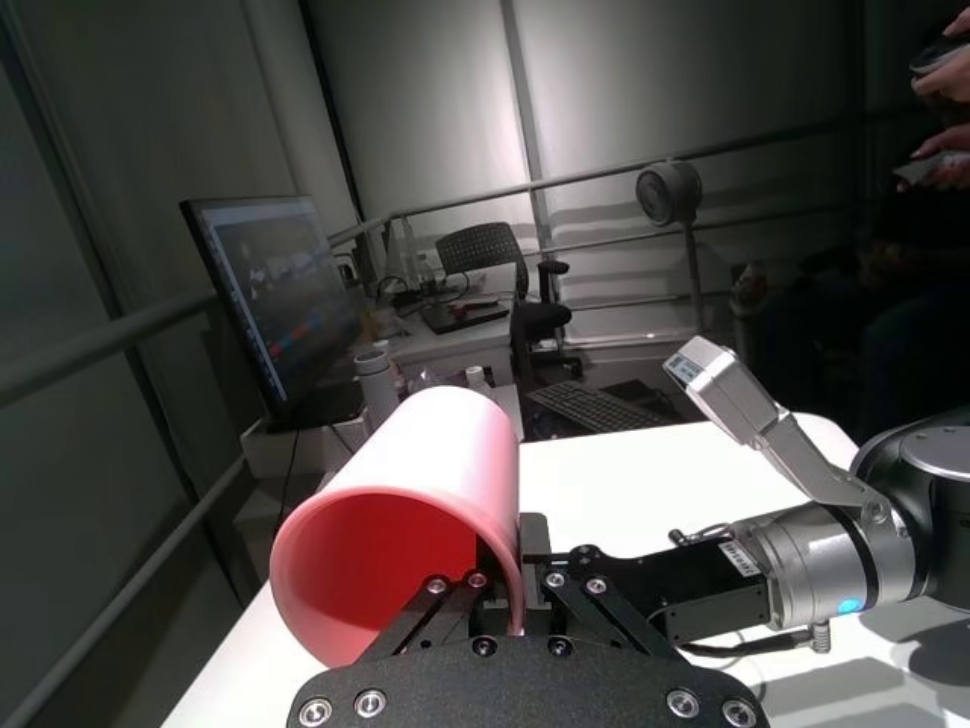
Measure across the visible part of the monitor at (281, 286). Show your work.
Physical span ~ 35.9 cm
Edge pixels: (243, 198), (321, 376)
Span in pixels = sqrt((321 - 243)**2 + (376 - 198)**2) = 194 px
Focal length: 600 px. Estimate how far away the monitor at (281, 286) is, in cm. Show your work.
Depth = focal length * physical span / span in pixels = 600 * 35.9 / 194 = 111.0 cm
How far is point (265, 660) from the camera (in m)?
0.49
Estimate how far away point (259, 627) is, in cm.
53.0
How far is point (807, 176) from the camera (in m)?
2.77
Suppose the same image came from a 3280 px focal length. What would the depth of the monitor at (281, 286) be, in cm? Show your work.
Depth = focal length * physical span / span in pixels = 3280 * 35.9 / 194 = 607.0 cm
